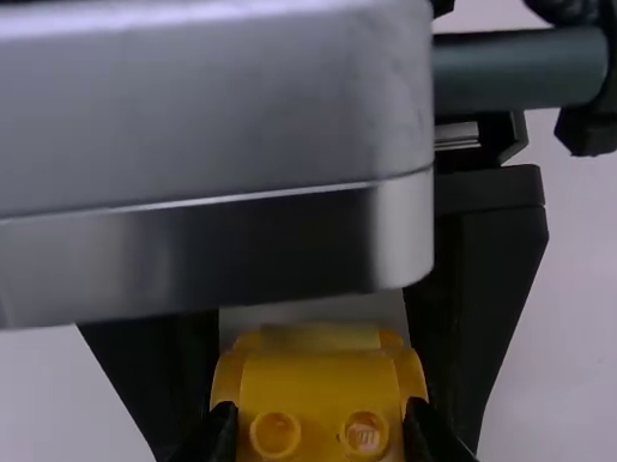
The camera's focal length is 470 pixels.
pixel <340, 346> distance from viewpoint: 0.109 meters.
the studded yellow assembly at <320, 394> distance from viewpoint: 0.091 meters.
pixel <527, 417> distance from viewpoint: 0.138 meters.
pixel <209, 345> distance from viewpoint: 0.119 meters.
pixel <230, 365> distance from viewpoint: 0.102 meters.
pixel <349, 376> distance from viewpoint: 0.093 meters.
